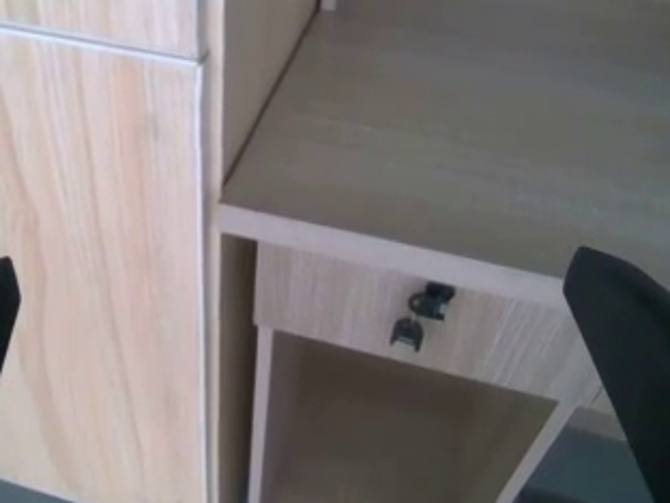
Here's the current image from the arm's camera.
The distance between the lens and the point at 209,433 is 722 mm.
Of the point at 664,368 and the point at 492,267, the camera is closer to the point at 664,368.
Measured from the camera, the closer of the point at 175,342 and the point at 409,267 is the point at 409,267.
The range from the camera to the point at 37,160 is 506 mm.
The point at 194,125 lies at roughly 468 mm from the camera.
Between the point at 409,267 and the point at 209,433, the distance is 331 mm.
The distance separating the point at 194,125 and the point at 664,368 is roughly 398 mm.
